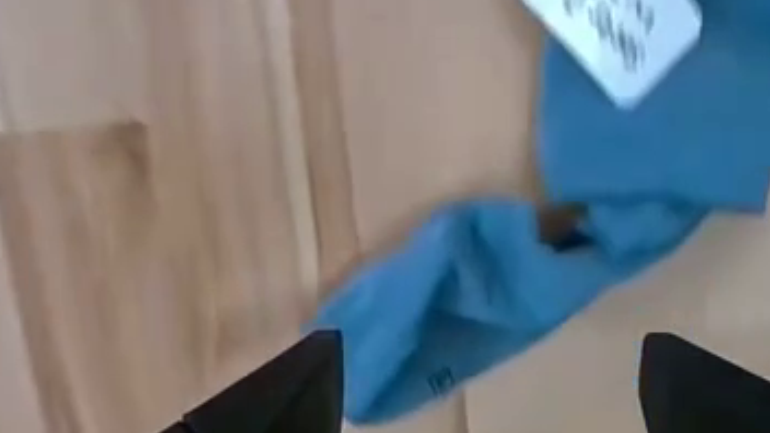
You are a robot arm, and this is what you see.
> how far left right up down to get on the white tag near (609,1)
In cm, please. Round it. Just the number. Count right and down as positive.
[4, -5]
> Work out how far the sock near (587,224) is from the camera's viewpoint. In cm, please. Round it. Just the number.
23
> So if I just push forward from here, do I pass within 2 cm of the sock near (587,224)? Answer yes or no.
No.
